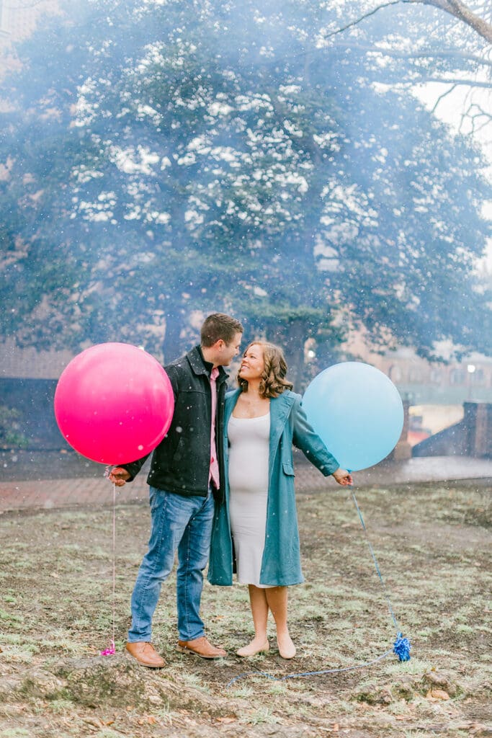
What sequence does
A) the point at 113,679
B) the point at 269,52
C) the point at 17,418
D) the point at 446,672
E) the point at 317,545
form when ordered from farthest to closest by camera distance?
the point at 17,418, the point at 269,52, the point at 317,545, the point at 446,672, the point at 113,679

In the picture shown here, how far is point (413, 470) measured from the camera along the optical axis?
13.3m

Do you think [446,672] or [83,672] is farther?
[446,672]

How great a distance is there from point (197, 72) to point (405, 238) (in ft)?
14.5

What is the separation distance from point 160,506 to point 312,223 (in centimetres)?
916

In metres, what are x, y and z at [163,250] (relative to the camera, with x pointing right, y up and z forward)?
(-1.36, 1.94, 11.66)

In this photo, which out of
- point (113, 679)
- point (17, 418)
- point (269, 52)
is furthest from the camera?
point (17, 418)

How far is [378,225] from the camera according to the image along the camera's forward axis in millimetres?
12203

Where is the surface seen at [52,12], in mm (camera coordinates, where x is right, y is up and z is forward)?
(-3288, 6044, 12078)

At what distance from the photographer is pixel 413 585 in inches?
210

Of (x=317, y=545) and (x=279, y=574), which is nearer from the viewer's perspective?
(x=279, y=574)

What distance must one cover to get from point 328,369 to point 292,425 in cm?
51

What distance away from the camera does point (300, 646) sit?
156 inches

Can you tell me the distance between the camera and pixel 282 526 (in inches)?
138

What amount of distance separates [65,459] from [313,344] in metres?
5.07

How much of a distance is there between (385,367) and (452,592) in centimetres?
2558

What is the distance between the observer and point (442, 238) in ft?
41.0

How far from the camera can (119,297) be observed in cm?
1191

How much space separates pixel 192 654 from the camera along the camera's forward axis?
3.68 m

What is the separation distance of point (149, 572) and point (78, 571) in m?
2.27

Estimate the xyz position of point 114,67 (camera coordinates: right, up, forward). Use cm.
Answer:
(-212, 485, 1145)

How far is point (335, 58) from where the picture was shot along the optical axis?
1131cm
